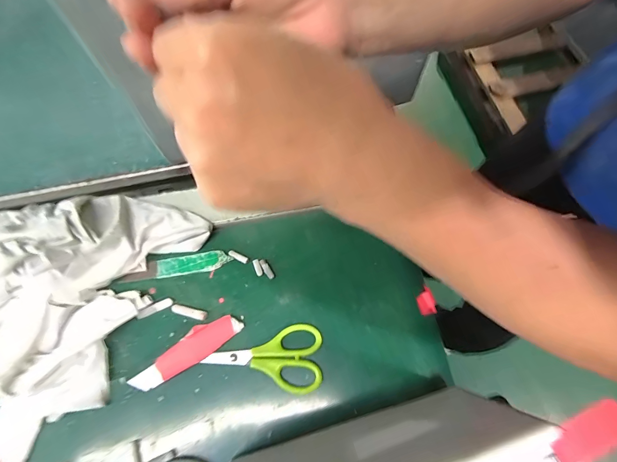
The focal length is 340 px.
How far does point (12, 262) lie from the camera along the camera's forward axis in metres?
0.281

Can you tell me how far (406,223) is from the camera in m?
0.132

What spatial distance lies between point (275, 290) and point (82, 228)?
186mm

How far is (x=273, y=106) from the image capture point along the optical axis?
109 millimetres

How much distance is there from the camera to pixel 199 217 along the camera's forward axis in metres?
0.349

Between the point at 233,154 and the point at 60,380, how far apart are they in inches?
11.72

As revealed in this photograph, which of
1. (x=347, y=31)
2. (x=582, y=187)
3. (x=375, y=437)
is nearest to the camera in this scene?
(x=347, y=31)

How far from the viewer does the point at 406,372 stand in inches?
11.79

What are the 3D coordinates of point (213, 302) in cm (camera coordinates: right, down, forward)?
(-9.3, 7.0, 33.0)

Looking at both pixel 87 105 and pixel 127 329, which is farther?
pixel 87 105

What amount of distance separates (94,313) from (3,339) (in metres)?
0.078

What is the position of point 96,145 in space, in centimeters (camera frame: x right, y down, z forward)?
(-26.0, -10.5, 41.0)

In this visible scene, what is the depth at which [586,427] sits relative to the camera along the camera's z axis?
15.4cm

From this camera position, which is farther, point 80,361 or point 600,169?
point 600,169

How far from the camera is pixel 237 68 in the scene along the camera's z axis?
0.104 meters

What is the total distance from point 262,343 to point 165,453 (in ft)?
0.395

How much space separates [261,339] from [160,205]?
0.173m

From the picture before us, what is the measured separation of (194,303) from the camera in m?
0.330

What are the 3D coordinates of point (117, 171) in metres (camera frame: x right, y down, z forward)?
(-0.228, -0.070, 0.399)

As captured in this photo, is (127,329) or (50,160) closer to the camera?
(127,329)

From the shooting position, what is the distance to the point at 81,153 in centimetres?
40.6

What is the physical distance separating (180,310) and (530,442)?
0.925ft

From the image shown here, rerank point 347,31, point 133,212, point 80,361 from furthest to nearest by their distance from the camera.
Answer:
point 133,212 > point 80,361 > point 347,31
